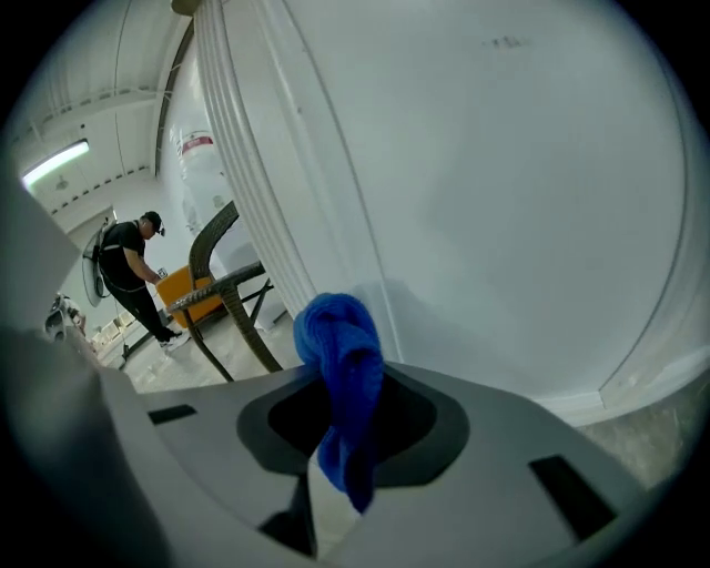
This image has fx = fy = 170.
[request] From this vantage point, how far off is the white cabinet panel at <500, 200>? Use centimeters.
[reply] 4.7
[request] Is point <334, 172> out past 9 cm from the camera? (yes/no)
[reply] no
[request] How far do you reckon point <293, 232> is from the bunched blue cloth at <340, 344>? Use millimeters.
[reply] 70
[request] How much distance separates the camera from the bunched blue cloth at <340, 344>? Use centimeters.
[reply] 7.9
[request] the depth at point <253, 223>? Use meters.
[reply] 0.109
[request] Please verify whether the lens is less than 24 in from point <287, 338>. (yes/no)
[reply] no
